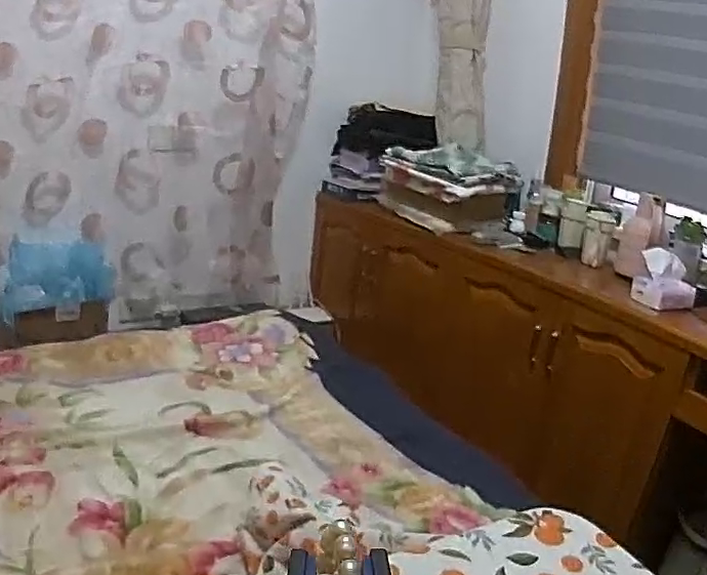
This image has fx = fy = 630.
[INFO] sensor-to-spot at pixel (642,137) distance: 1.78 metres
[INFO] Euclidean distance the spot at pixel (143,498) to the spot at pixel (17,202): 1.33 metres
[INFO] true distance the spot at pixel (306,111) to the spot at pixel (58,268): 1.03 metres
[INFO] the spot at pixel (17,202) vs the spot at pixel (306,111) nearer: The spot at pixel (17,202)
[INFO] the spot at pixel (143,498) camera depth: 0.88 metres
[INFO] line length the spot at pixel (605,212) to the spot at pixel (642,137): 0.31 metres
